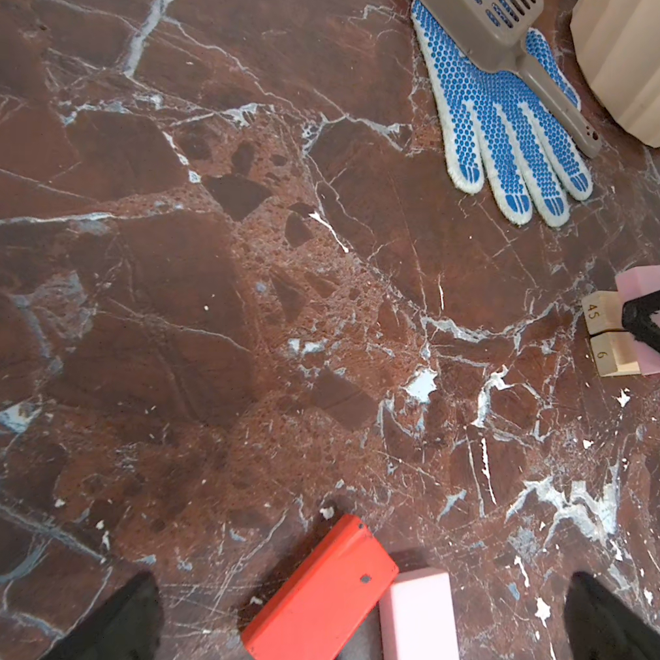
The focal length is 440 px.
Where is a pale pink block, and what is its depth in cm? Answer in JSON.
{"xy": [415, 606], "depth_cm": 18.5}
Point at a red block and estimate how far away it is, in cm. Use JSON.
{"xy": [307, 622], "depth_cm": 16.7}
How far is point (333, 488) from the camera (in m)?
0.199
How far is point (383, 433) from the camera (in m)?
0.216
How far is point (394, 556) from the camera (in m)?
0.202
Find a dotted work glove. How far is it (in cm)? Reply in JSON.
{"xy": [502, 130], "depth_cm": 30.3}
